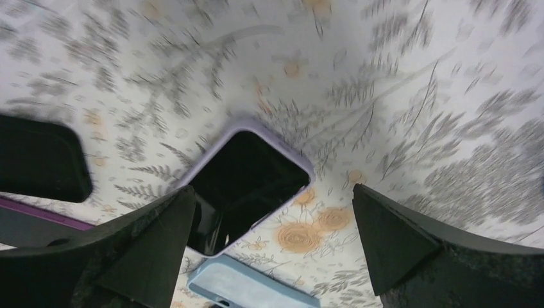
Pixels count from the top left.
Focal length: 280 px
Question: After going 0.03 m forward, am I still short of the blue case @ <225, 282>?
Answer: no

Question: Should the TCP slide left or right to align with the lilac case @ <246, 124>?
Answer: left

Question: Could you tell me how far to the left or right the blue case @ <225, 282> is from the fingers in m? Just the number. Positive means right.
Answer: -0.056

Question: The phone @ <252, 173> on the left side of the tool?
Answer: yes

